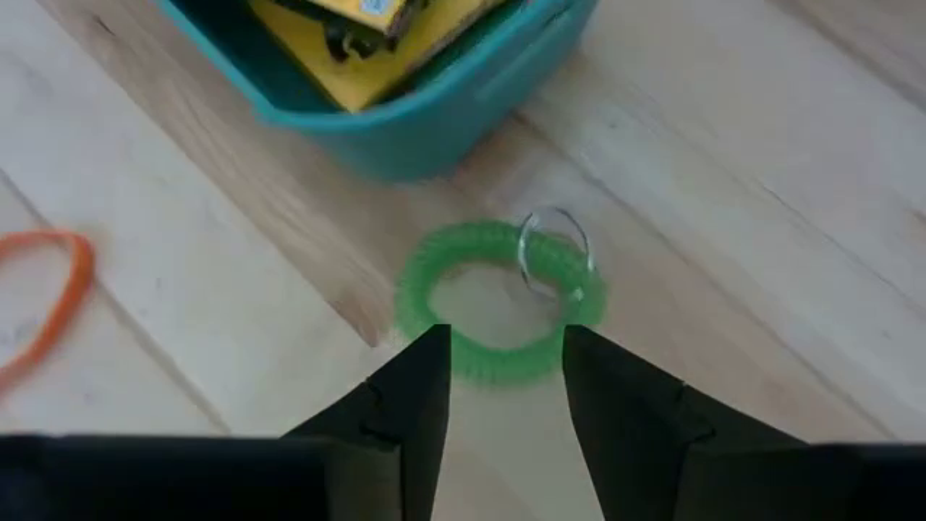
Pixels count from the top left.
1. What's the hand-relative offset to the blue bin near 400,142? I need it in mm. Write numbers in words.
Left by twenty-four millimetres, up by forty-five millimetres, forward by two millimetres.
